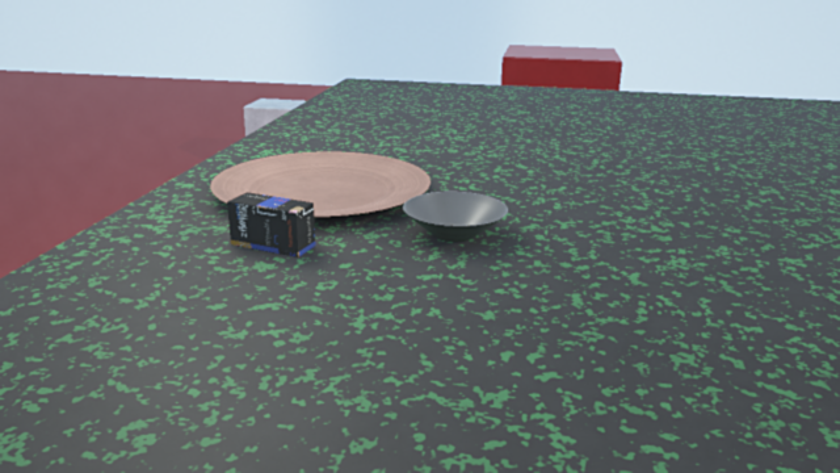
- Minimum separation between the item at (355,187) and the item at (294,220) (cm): 2
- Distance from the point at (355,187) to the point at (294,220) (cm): 21
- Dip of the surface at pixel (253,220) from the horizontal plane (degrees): 90
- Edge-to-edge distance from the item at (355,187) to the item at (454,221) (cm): 2
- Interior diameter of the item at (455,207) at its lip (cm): 10
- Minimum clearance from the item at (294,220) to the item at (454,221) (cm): 9
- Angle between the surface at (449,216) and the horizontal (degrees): 39
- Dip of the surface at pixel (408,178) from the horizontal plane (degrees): 12
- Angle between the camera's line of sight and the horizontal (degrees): 21
